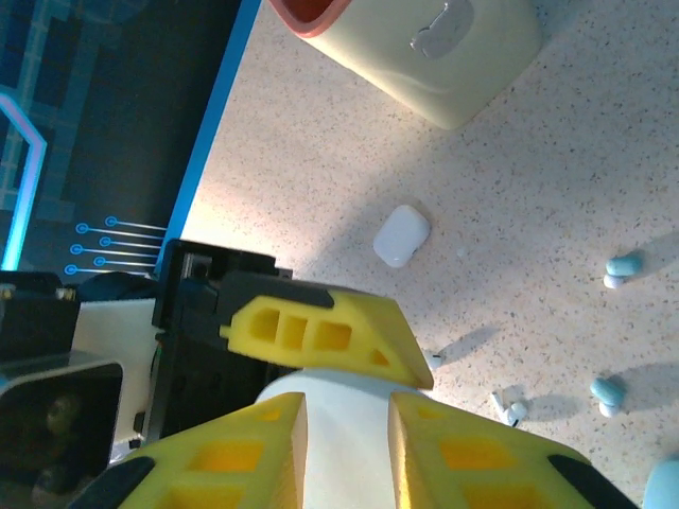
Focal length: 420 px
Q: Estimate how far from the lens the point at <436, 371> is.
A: 15.5 inches.
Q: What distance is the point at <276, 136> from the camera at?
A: 22.4 inches.
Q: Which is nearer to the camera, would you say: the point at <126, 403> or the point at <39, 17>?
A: The point at <126, 403>.
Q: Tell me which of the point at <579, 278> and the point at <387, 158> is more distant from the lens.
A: The point at <387, 158>.
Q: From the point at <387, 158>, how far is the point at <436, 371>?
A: 8.9 inches.
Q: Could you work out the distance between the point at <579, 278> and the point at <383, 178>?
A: 8.5 inches.
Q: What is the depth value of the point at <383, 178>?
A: 17.8 inches.
